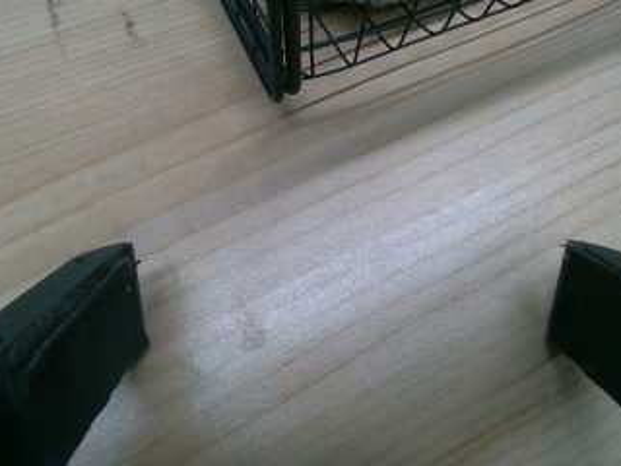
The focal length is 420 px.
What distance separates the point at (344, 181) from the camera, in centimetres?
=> 11.2 cm.
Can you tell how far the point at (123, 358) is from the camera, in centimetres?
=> 7.6 cm.
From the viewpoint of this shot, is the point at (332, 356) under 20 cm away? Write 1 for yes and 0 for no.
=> 1
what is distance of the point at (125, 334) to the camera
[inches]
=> 3.0 in.
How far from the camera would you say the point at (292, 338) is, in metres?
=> 0.097 m.
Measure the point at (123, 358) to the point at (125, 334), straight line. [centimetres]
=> 0.4 cm.
